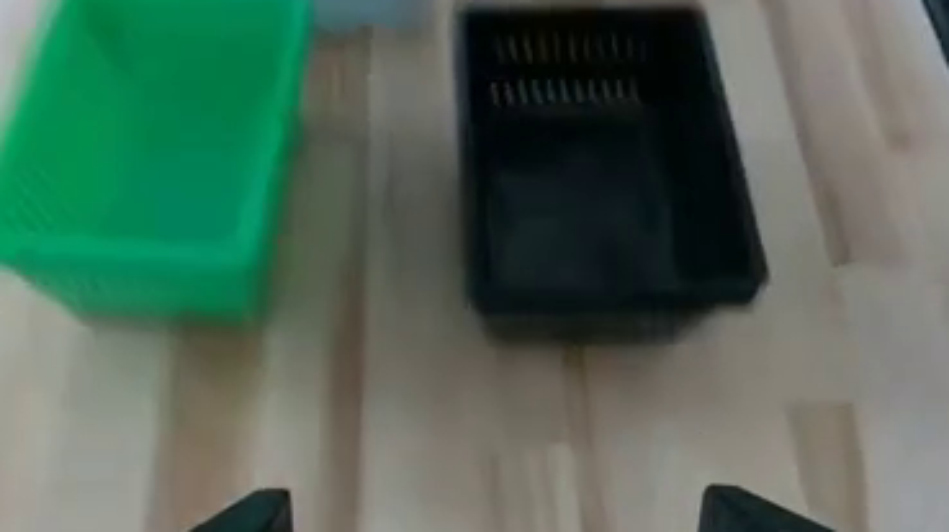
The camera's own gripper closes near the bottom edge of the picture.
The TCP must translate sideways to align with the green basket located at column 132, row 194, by 158 mm to the left.
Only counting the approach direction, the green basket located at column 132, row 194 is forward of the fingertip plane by 317 mm.
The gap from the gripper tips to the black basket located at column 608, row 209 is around 322 mm.
